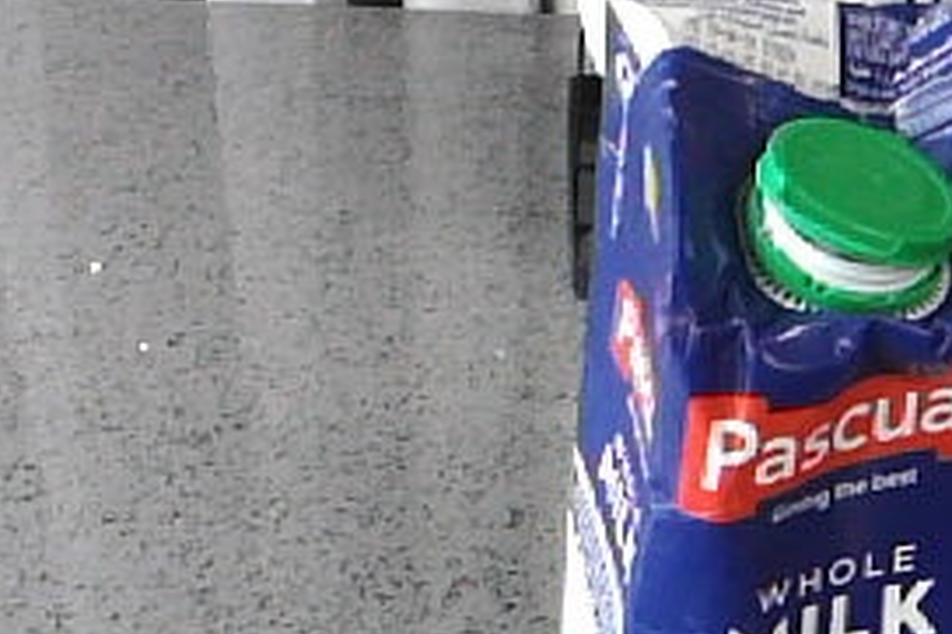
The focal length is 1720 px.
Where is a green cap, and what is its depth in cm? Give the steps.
Pixel: (852, 211)
Edges: (754, 193), (951, 242)
Size in the image = √((951 - 754)² + (242 - 193)²) = 203 px
Real size ≈ 2.8 cm
Distance from the camera = focal length × real size / size in the image = 1720 × 2.8 / 203 = 23.7 cm
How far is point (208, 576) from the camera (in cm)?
45.3
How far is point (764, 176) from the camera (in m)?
0.243
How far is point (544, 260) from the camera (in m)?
0.575
